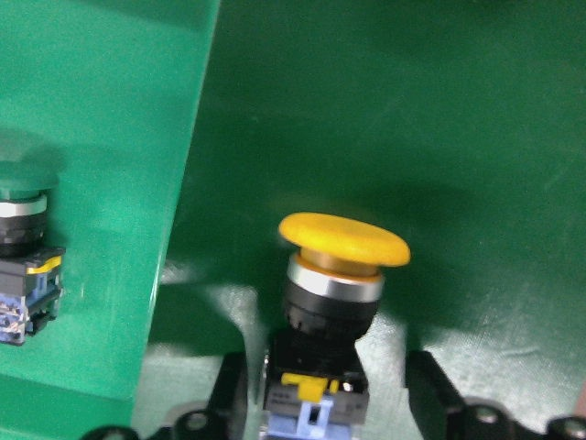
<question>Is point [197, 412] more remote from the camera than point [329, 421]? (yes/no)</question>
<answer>no</answer>
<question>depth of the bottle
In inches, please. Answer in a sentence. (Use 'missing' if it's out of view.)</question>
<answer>missing</answer>
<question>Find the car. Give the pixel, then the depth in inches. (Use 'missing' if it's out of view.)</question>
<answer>missing</answer>
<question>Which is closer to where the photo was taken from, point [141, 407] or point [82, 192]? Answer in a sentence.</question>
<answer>Point [141, 407] is nearer.</answer>
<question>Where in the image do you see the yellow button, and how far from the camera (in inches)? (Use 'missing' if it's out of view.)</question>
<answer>[344, 241], 4.8 in</answer>
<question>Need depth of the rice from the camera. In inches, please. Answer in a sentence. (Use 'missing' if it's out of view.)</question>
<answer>missing</answer>
